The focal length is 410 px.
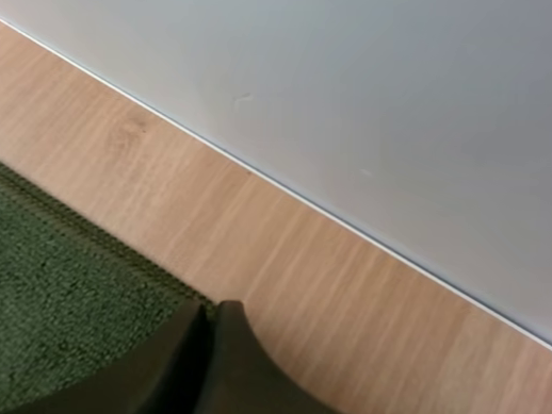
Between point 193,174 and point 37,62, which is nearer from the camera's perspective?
point 193,174

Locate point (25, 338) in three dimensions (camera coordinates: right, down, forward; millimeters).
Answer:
(-71, 38, 114)

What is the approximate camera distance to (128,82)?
16.1cm

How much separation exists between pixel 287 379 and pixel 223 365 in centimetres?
1.2

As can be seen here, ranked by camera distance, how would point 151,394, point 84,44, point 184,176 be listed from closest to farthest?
point 151,394
point 184,176
point 84,44

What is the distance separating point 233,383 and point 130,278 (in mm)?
67

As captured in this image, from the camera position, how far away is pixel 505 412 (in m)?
0.112

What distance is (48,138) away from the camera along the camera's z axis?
15.2 cm

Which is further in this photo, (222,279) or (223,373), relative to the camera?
(222,279)

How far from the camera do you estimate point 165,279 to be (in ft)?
0.409

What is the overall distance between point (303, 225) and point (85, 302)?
0.069m

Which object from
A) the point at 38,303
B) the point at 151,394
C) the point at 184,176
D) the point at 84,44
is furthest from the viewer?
the point at 84,44

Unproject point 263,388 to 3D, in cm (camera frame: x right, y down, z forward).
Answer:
(-0.2, 2.9, 6.6)

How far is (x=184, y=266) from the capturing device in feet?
0.420

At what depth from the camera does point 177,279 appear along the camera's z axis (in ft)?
0.411

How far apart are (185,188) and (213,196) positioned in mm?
10

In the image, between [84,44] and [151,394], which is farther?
[84,44]

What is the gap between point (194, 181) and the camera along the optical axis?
0.142m

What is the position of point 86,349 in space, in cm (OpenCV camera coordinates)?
(-5.3, 4.0, 11.3)

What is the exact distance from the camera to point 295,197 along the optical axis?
0.135m

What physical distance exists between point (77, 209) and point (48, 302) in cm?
3.5

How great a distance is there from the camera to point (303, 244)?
0.128 meters
